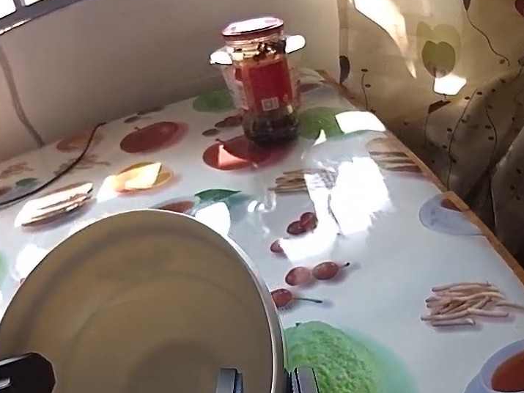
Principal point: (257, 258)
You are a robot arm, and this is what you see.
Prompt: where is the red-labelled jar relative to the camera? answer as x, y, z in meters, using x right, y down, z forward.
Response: (-0.001, -0.218, 0.413)

